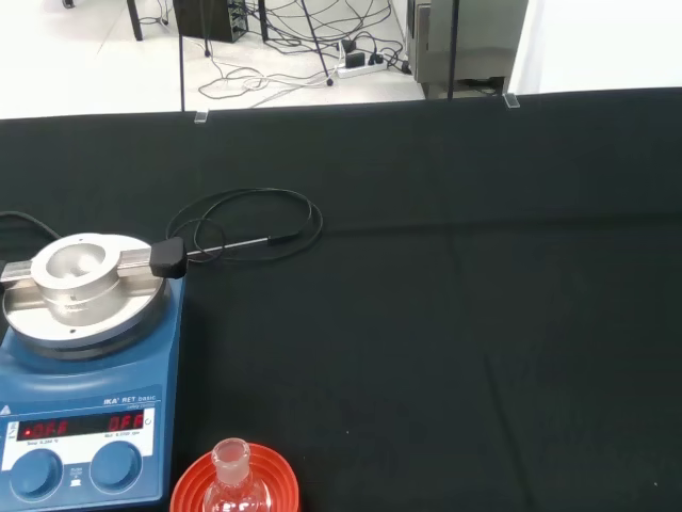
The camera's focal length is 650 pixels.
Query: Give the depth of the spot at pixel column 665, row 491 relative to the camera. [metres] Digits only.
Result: 0.532
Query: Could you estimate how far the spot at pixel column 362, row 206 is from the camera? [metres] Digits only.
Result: 0.831
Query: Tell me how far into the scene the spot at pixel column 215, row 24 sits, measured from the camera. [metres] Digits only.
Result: 2.925
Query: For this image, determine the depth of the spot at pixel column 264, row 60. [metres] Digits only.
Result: 2.842
